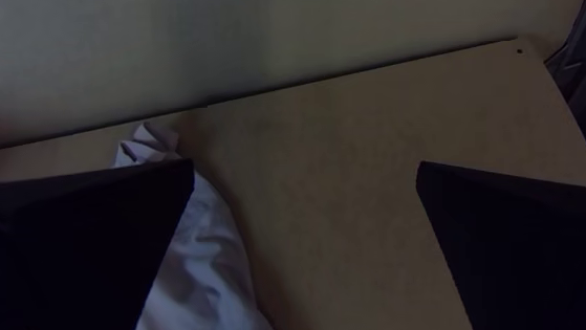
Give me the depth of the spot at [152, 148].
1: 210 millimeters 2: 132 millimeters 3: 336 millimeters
3
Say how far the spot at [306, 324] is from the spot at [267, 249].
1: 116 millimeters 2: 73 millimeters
2
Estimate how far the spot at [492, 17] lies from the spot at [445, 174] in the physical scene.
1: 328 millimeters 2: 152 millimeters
1
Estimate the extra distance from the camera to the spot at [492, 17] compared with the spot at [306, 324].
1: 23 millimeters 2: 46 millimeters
2
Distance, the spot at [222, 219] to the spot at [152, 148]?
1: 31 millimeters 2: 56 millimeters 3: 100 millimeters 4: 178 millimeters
3
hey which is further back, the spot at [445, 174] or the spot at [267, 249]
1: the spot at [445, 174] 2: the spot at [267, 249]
2
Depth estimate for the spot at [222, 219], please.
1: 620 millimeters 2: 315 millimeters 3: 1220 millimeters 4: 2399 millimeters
2
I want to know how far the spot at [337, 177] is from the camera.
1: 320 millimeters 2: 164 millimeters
1
